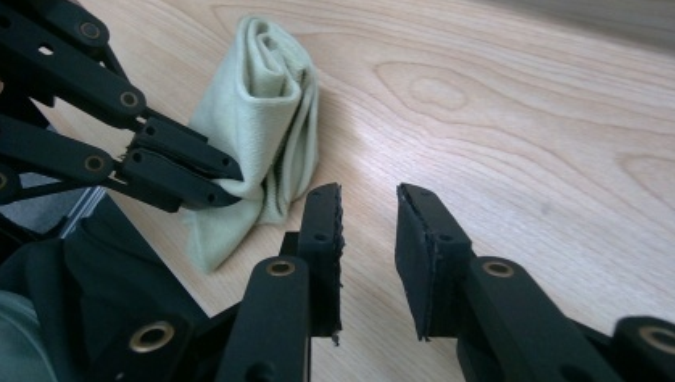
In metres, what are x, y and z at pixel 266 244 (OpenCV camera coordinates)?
(-0.030, 0.023, 0.149)

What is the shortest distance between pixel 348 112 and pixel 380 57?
30 mm

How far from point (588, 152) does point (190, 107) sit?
0.19 m

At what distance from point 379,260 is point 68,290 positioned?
26.0cm

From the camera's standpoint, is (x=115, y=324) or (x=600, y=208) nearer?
(x=600, y=208)

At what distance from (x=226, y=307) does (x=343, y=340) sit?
5.4cm

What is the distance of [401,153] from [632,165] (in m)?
0.07

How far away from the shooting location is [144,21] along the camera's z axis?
24.7 cm

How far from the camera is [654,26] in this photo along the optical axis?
118mm

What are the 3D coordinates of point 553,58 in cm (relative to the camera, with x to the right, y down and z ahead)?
(7.9, -4.9, 12.8)

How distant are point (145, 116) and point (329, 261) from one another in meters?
0.10

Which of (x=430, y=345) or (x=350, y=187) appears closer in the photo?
(x=430, y=345)

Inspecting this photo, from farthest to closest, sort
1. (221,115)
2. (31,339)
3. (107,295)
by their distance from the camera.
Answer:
(107,295) > (31,339) > (221,115)

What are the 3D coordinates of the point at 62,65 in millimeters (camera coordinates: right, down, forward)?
(-83, -38, 105)

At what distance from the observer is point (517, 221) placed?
11.6 centimetres

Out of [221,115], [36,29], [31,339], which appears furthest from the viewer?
[31,339]

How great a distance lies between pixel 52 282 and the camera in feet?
0.87

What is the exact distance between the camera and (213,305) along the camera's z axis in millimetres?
150

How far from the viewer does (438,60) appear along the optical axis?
0.478ft

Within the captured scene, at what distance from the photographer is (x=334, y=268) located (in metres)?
0.07

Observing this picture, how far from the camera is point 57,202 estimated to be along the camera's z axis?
1220 millimetres

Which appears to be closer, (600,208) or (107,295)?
(600,208)

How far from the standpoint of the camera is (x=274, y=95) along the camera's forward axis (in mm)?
136
